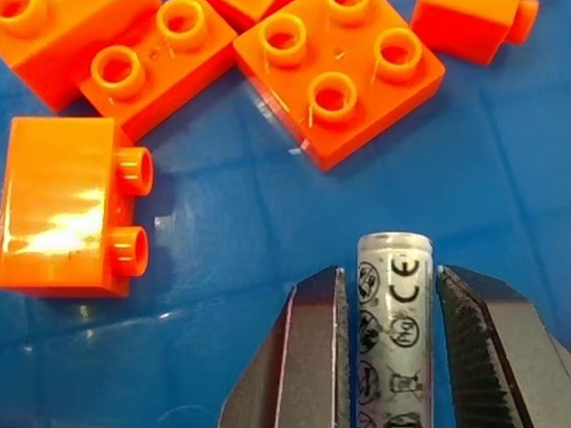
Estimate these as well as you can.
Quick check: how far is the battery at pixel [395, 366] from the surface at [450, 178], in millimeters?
Approximately 50 millimeters.
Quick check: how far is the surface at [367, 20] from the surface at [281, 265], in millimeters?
Approximately 58 millimeters.
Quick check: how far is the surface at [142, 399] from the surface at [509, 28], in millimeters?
Approximately 118 millimeters.
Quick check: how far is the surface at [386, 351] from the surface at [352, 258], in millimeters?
Approximately 28 millimeters.
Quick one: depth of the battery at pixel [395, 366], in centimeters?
Around 9.7 centimeters.
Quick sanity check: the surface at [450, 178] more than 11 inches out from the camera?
No.
